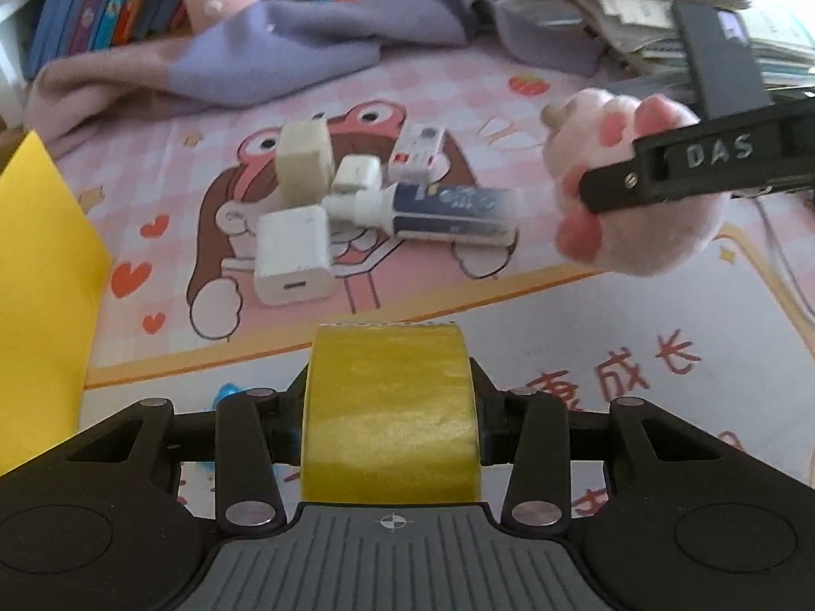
Tap the blue-labelled tube on its right side, camera view. Does the blue-labelled tube end up farther or closer, relative to the white charger?
A: closer
B: farther
-> A: closer
Taking error as where the robot ended minus where it should be, in image x increasing rightward: if it should be at the white charger but ended at the blue-labelled tube, is the error negative or positive?
A: negative
B: positive
-> B: positive
Which is safer from a crop that removes the bottom part of the photo, the beige block at (304, 158) or the white charger?
A: the white charger
B: the beige block
-> B: the beige block
